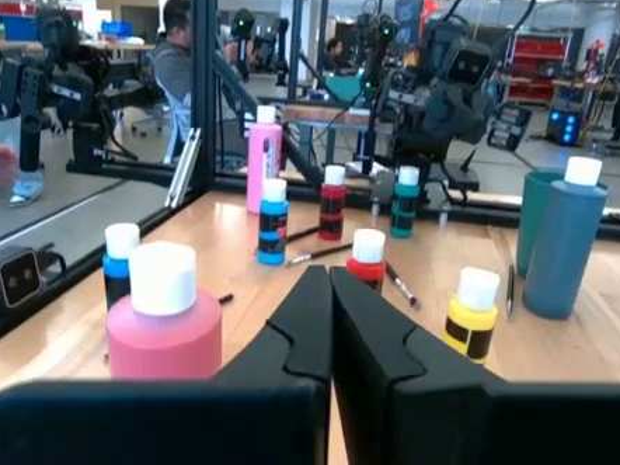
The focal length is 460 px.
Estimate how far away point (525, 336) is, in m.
0.434
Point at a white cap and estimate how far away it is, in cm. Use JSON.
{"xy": [160, 260], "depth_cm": 18.8}
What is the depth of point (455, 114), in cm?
52.6
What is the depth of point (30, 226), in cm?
270.4
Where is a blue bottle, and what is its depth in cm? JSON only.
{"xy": [575, 202], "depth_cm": 42.6}
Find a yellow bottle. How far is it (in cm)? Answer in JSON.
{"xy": [473, 315], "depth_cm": 32.7}
